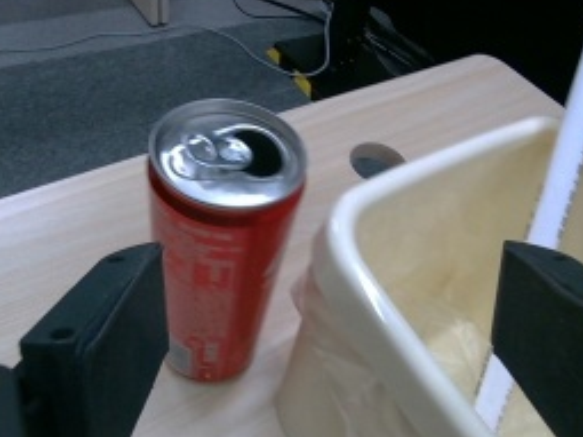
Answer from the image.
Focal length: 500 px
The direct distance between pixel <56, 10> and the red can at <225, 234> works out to 170.3 cm.
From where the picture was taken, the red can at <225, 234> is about 16.6 cm away.
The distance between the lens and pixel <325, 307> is 16.0 cm.
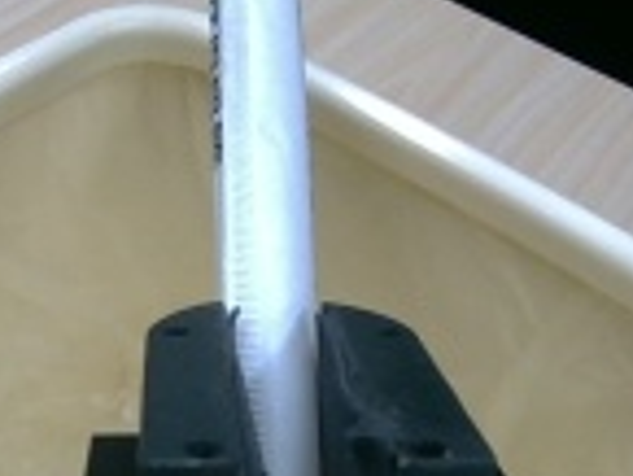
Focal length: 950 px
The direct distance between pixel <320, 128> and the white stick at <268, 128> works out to 7.0 cm.
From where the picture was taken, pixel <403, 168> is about 19.1 cm away.
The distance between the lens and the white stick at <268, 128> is 12.8 cm.
